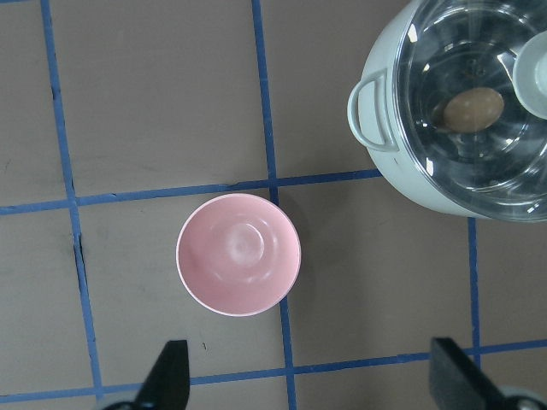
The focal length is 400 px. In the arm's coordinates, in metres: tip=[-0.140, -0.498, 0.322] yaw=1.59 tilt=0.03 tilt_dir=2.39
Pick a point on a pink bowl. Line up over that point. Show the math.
Pink bowl: pixel (238, 254)
Going straight down, the gripper lands at: (281, 236)
Error right in the picture ≈ -0.050 m
Error up in the picture ≈ -0.025 m
Picture right, in the arm's axes = (cos(yaw), sin(yaw)) = (cos(1.59), sin(1.59)) = (-0.019, 1.000)
Picture up, in the arm's axes = (-sin(yaw), cos(yaw)) = (-1.000, -0.019)
Move = error right × picture right + error up × picture up = -0.050 × (-0.019, 1.000) + (-0.025) × (-1.000, -0.019) = (0.026, -0.050) m
Goal = tip + move = (-0.140, -0.498) + (0.026, -0.050) = (-0.114, -0.548) m
Length of the move = √(0.026² + (-0.050)²) = 0.056 m
Lined up before the move (within 0.02 m)? 0.056 ≥ 0.02, so no
